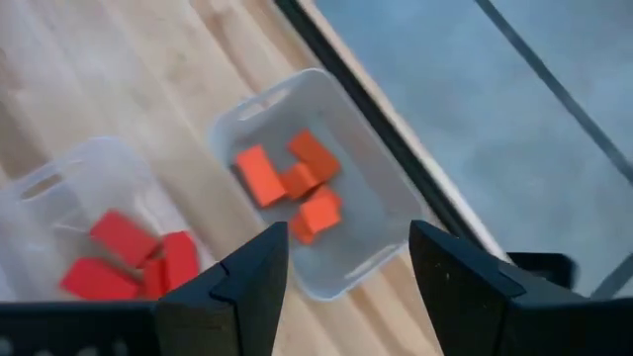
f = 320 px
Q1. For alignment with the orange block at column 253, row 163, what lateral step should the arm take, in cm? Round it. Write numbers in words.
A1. Left: eight centimetres.

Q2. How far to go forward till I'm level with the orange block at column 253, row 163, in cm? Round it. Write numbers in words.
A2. Twenty-three centimetres.

